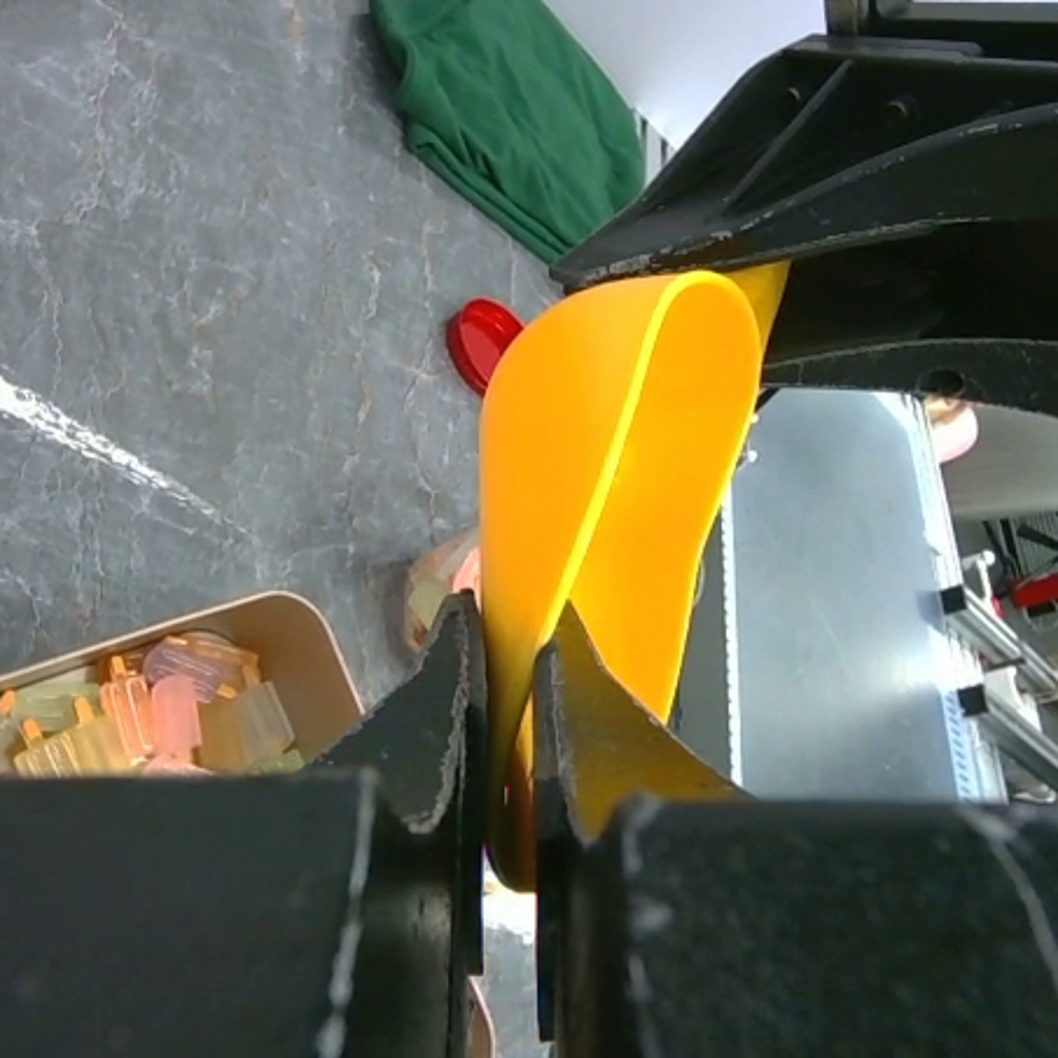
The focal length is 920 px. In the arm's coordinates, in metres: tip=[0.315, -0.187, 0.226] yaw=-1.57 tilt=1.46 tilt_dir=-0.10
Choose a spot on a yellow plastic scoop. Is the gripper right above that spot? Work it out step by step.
Yellow plastic scoop: at (622, 398)
Where the gripper would land: (59, 823)
Offset right in the image ≈ -0.004 m
Offset up in the image ≈ 0.025 m
Image right, in the arm's axes = (cos(yaw), sin(yaw)) = (cos(-1.57), sin(-1.57)) = (0.001, -1.000)
Image up, in the arm's axes = (-sin(yaw), cos(yaw)) = (1.000, 0.001)
Move = offset right × image right + offset up × image up = -0.004 × (0.001, -1.000) + 0.025 × (1.000, 0.001) = (0.025, 0.004) m
Goal = tip + move = (0.315, -0.187) + (0.025, 0.004) = (0.340, -0.183) m
Length of the move = √(0.025² + 0.004²) = 0.025 m
Lined up (within 0.02 m)? 0.025 ≥ 0.02, so no
